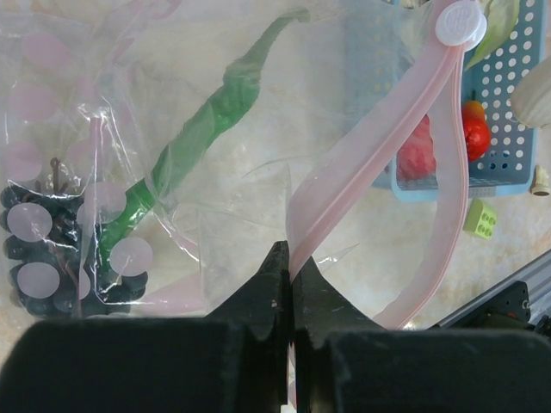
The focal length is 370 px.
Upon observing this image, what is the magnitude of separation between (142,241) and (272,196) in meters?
0.133

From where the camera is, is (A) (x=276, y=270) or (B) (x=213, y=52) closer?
(A) (x=276, y=270)

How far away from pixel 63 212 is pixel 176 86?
137mm

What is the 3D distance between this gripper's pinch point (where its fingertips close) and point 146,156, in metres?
0.223

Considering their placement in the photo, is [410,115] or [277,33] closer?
[410,115]

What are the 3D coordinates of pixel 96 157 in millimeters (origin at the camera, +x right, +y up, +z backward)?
(-145, 40, -307)

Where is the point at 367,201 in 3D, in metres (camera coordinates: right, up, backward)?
(0.104, 0.005, -0.419)

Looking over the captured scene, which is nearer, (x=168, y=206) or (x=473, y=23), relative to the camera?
(x=473, y=23)

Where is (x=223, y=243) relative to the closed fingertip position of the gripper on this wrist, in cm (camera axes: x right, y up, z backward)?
(-5.6, -1.7, -21.6)

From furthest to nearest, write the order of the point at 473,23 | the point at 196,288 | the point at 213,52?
the point at 196,288
the point at 213,52
the point at 473,23

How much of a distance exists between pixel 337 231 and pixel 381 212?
0.062 metres

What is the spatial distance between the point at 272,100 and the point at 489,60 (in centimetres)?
27.0

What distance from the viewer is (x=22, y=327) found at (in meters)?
0.296

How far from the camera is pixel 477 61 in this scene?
408 millimetres

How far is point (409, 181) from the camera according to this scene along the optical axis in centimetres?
36.0

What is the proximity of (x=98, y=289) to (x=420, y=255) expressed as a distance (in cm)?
36.4

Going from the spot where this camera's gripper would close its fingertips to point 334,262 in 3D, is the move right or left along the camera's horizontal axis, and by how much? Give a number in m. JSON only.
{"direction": "right", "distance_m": 0.060}

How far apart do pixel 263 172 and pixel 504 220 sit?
38.3 centimetres

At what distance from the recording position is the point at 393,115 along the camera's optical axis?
0.392 feet

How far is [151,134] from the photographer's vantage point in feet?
1.069

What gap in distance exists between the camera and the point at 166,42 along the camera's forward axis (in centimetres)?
31.4

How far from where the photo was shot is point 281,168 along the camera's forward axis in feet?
1.244

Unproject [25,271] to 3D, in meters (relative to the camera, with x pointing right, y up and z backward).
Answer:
(-0.165, -0.043, -0.250)

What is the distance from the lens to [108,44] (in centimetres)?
29.7

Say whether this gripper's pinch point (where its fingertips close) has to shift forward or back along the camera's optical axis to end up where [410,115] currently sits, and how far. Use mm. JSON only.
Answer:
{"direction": "back", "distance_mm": 33}

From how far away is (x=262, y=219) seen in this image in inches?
14.80

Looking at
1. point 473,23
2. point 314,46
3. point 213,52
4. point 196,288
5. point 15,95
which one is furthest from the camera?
point 314,46
